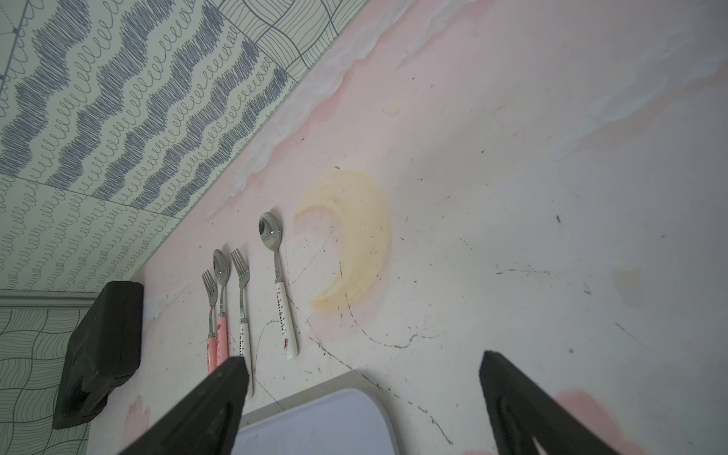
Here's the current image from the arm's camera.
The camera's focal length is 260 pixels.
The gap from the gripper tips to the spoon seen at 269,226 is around 0.277 meters.
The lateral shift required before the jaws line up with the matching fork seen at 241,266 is 0.179 meters to the left.
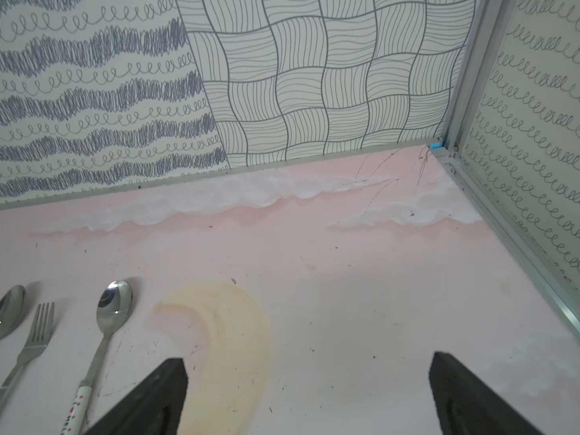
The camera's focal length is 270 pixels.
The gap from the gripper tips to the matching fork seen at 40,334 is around 0.336 meters.
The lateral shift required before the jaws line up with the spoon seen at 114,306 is 0.199 meters to the left.
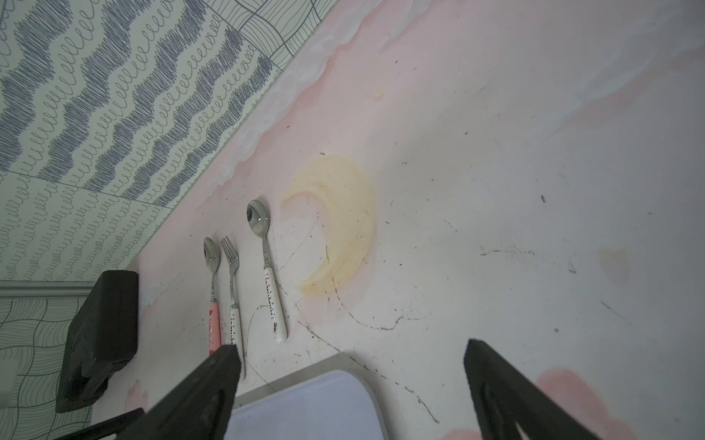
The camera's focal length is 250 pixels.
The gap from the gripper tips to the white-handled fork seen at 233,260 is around 0.322 meters.
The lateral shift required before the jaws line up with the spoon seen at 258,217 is 0.125 meters to the left.
